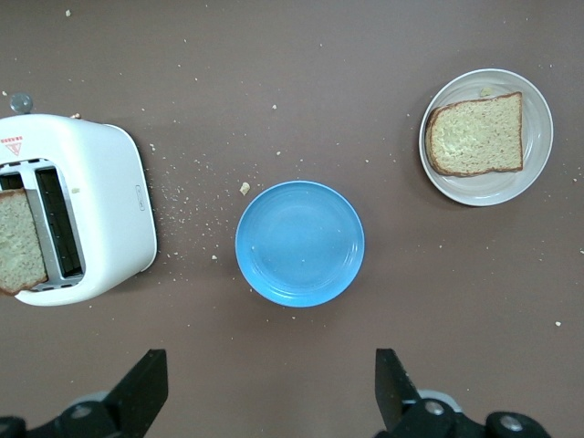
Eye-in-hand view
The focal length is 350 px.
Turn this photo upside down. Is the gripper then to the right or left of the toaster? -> Left.
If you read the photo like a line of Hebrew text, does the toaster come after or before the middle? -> After.
